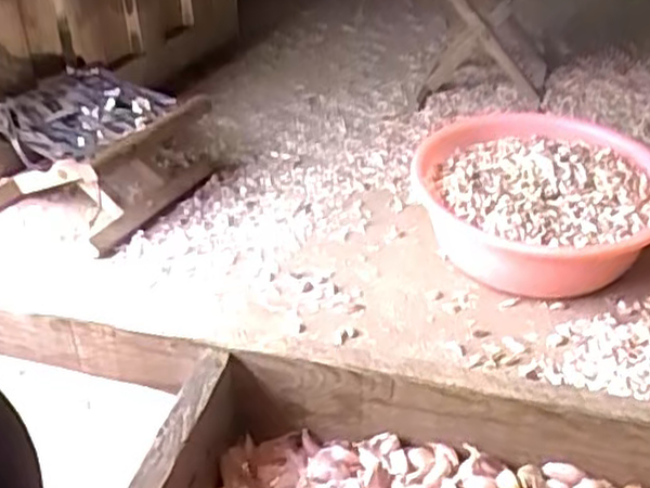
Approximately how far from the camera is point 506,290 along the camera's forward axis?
1.054m

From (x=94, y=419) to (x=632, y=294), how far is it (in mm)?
724

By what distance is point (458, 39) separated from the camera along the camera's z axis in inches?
61.59

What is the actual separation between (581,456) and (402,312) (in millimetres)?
636

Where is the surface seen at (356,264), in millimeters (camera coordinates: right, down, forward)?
(46, 29, 1142)

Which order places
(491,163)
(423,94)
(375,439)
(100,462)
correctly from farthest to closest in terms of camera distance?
(423,94) > (491,163) > (100,462) > (375,439)

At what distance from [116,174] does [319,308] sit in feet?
1.142

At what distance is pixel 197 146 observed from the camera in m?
1.255

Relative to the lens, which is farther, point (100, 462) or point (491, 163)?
point (491, 163)

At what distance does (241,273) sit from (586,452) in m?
0.736

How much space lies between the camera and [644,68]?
67.33 inches

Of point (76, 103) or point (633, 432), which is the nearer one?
point (633, 432)

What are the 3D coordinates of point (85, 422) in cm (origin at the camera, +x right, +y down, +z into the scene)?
(-29.4, 21.8, 98.6)

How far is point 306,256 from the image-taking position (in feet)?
3.676

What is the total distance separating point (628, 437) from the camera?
1.381 ft

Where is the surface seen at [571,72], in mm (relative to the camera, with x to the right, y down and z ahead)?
(508, -354, 1624)

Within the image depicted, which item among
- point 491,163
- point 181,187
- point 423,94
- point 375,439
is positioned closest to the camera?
point 375,439

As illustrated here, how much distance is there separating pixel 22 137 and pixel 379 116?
2.296 feet

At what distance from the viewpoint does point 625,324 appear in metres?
1.030

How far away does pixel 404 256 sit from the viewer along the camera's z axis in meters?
1.185

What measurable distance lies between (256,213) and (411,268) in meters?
0.251

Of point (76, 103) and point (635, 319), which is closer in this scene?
point (635, 319)

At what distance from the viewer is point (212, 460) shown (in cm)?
46.7
